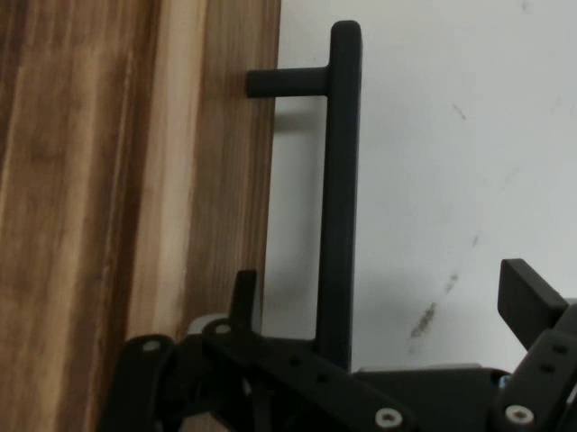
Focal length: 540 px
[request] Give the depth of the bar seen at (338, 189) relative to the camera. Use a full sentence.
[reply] The depth of the bar seen at (338, 189) is 240 millimetres.
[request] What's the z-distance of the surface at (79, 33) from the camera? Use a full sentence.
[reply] The depth of the surface at (79, 33) is 204 millimetres.
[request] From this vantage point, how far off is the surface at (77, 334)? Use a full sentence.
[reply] The camera sees the surface at (77, 334) at a depth of 183 millimetres.
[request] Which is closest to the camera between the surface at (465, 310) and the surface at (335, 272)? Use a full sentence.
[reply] When the surface at (465, 310) and the surface at (335, 272) are compared by distance to the camera, the closer is the surface at (335, 272).
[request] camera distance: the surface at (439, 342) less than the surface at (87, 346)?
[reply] No
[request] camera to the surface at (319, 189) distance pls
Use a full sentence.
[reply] The surface at (319, 189) appears at a camera distance of 309 millimetres.
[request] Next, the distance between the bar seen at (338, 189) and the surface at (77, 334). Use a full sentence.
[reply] From the bar seen at (338, 189) to the surface at (77, 334) it is 120 millimetres.
